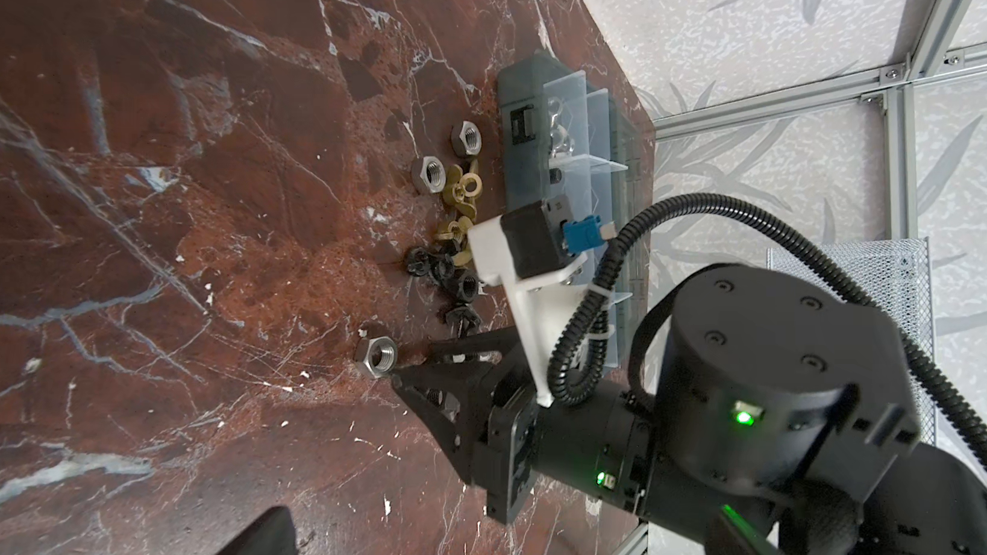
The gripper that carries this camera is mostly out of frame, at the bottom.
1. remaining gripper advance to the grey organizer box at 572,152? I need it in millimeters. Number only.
360
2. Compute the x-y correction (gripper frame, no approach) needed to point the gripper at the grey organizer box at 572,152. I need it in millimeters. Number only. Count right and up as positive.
(74, 29)
